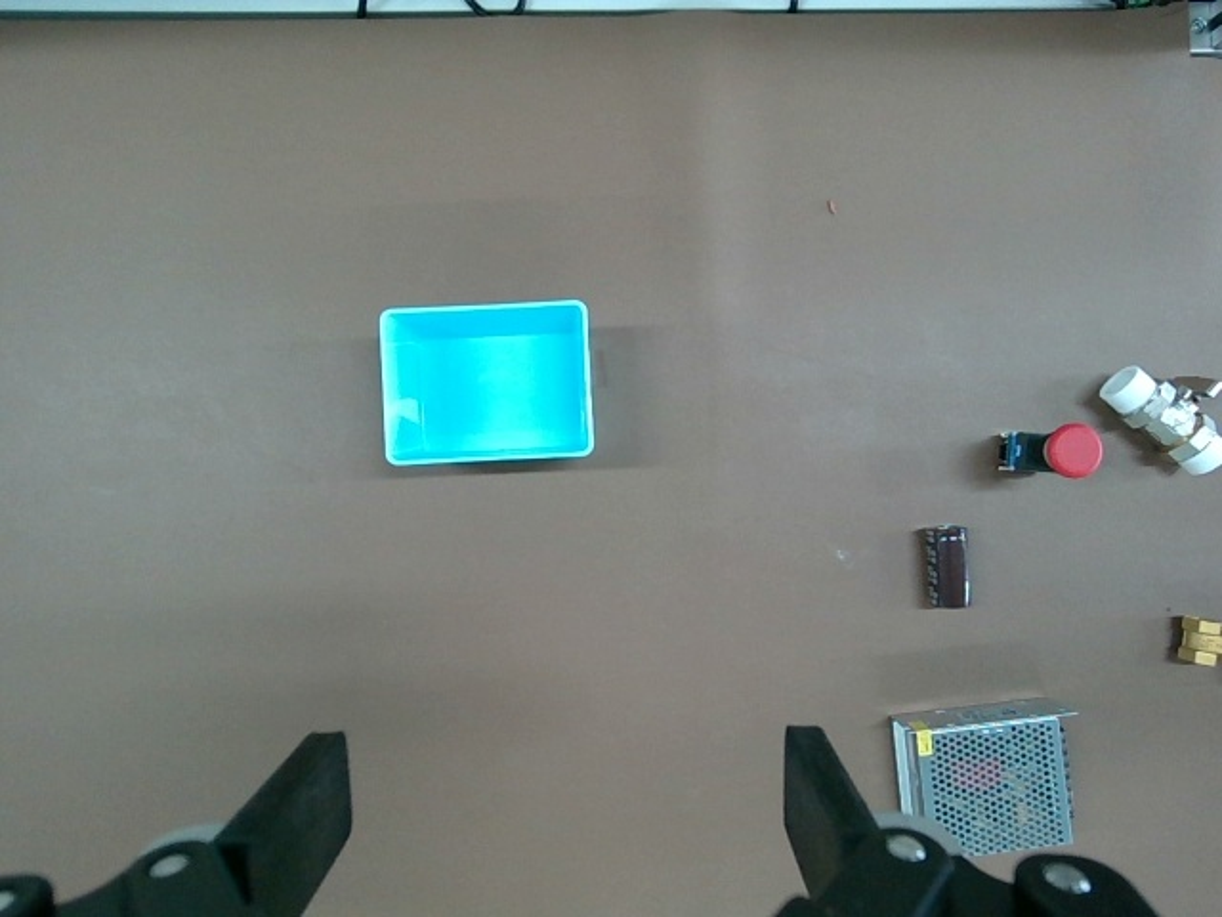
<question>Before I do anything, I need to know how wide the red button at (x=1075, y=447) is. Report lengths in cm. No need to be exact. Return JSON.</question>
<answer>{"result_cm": 4}</answer>
